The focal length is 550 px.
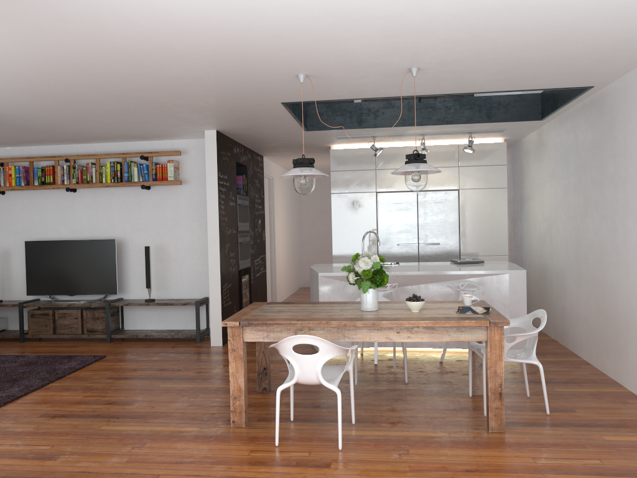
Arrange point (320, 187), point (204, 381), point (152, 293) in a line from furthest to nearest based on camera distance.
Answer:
point (320, 187) → point (152, 293) → point (204, 381)

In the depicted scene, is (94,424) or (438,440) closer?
(438,440)

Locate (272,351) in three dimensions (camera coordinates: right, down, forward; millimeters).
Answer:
(-509, 1241, 6064)

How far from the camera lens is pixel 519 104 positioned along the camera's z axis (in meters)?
6.24

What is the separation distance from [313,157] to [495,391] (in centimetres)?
609

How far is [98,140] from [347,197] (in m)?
3.33

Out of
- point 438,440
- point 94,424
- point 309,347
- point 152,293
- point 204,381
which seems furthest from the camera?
point 152,293

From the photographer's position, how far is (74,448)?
3.49 m

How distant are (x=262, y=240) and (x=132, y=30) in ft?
18.5

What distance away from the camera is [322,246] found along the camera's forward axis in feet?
40.8

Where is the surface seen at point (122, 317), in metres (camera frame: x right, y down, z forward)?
(-2.53, 1.02, 7.14)

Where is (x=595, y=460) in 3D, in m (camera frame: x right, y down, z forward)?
(1.57, 1.26, 3.13)

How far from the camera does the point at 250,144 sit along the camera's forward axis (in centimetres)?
749

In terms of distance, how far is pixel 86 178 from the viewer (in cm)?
700

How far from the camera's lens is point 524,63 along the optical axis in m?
3.98

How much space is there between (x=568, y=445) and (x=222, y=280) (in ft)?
13.6

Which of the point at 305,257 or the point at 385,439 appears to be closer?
the point at 385,439

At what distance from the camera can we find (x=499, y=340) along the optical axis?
3571 mm

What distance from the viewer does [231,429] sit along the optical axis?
3.75 metres

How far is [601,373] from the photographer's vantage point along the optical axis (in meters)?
4.89

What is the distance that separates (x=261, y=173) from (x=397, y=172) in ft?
15.7

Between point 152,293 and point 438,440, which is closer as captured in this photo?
point 438,440

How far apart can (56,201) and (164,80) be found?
382 centimetres
